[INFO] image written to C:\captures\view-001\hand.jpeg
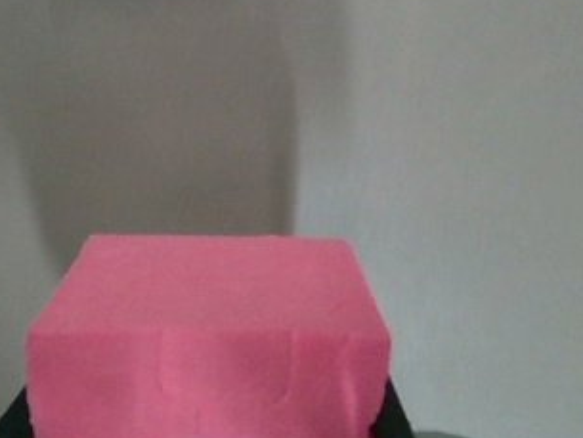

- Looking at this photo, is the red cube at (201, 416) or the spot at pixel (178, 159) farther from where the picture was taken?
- the spot at pixel (178, 159)
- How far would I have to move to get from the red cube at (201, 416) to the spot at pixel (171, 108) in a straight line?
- 104mm
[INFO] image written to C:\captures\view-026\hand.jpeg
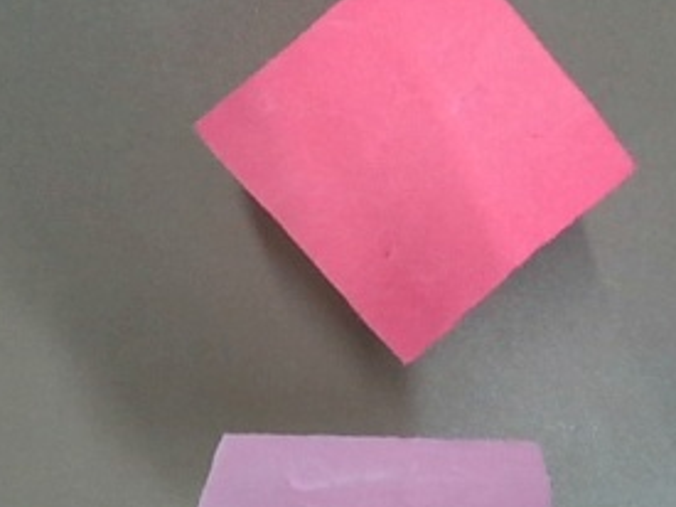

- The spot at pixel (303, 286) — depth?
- 243mm
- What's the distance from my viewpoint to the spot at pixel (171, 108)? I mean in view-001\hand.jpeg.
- 205mm
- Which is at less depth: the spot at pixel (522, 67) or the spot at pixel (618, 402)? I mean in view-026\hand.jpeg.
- the spot at pixel (522, 67)
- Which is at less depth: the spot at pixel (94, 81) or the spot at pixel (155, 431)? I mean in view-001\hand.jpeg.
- the spot at pixel (155, 431)
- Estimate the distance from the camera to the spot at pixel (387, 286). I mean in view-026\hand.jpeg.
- 182mm
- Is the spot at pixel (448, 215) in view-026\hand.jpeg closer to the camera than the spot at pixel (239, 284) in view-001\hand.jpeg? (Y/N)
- N
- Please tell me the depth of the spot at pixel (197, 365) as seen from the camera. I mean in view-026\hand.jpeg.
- 245mm
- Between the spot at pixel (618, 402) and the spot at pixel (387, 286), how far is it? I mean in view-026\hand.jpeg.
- 97mm
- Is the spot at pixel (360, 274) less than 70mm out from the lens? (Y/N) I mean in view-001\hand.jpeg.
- N
